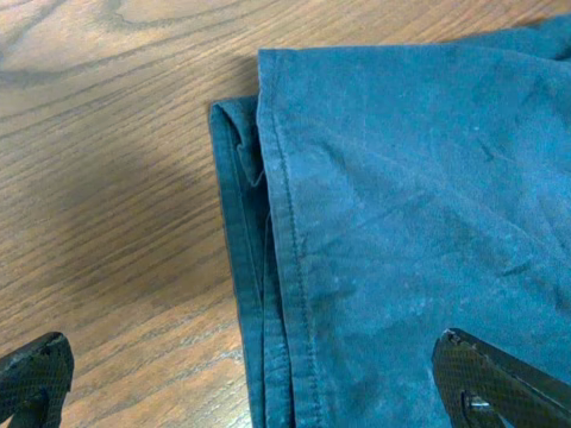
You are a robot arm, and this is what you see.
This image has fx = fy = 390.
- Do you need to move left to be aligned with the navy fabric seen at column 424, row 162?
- no
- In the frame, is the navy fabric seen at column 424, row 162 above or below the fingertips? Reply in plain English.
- In the frame, the navy fabric seen at column 424, row 162 is above the fingertips.
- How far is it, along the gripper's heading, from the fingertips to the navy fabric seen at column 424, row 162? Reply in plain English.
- The approach-axis offset between the TCP and the navy fabric seen at column 424, row 162 is 171 millimeters.
